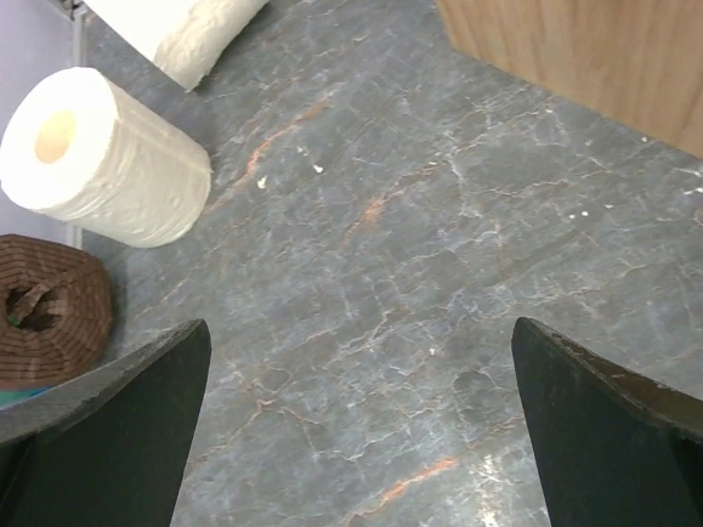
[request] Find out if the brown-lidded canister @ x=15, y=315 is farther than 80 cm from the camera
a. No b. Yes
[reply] a
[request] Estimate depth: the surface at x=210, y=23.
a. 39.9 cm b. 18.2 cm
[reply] a
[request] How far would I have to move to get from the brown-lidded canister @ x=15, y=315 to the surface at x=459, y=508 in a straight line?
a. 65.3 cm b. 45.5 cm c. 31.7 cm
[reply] c
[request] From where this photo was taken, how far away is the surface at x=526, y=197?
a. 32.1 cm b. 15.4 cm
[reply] a
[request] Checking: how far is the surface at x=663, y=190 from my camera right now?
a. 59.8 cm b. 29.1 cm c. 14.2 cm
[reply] b
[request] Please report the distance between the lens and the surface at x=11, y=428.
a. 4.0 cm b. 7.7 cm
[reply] b
